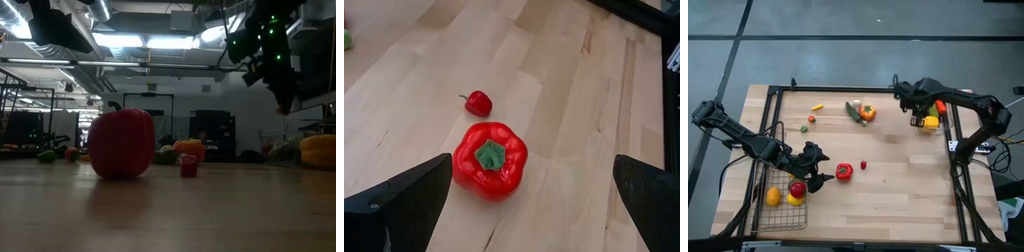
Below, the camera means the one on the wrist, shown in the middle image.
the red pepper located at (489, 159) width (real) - 6.7 centimeters
